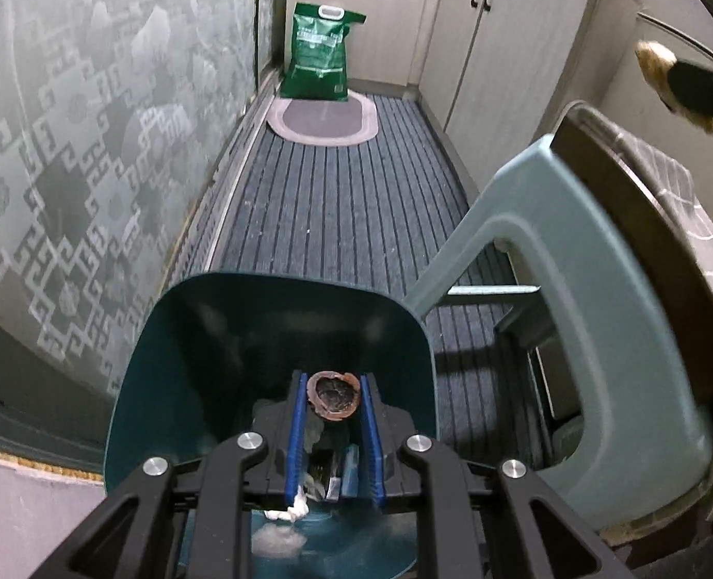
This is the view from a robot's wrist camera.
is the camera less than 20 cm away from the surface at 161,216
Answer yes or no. no
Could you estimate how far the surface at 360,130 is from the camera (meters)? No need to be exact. 0.97 m
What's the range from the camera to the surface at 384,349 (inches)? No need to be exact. 11 in
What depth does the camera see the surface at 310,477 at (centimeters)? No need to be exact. 37 cm
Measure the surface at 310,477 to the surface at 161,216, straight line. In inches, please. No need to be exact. 16 in
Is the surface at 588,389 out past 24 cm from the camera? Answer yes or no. no
